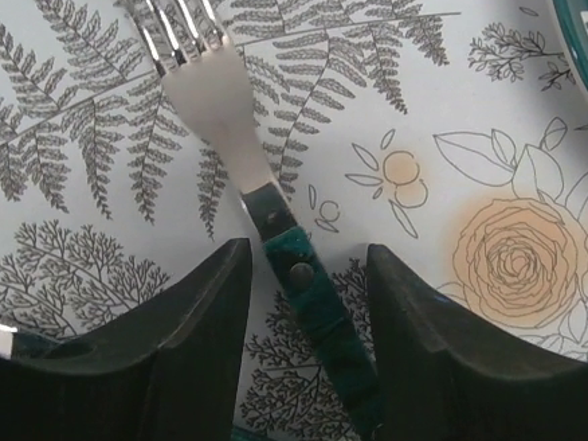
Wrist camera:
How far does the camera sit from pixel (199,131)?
6.0 inches

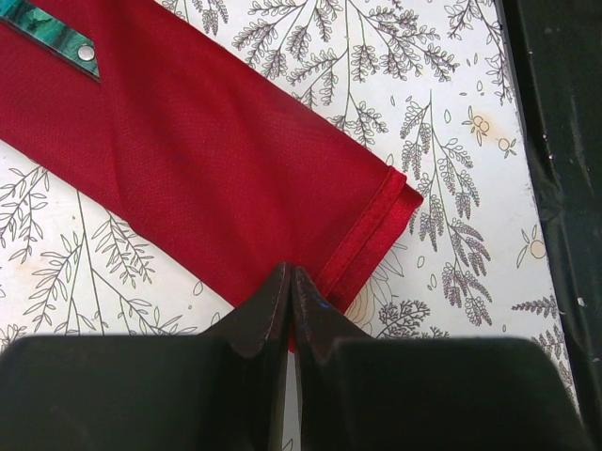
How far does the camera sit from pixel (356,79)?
6.7 inches

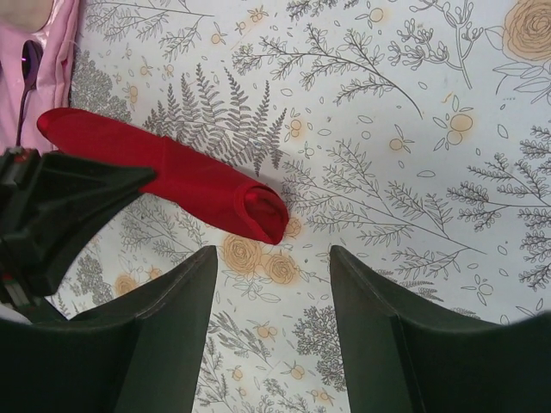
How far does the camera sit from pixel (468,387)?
1.9 inches

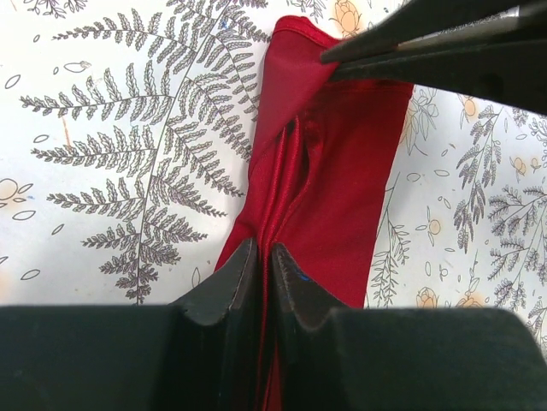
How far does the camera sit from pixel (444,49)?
4.3 inches

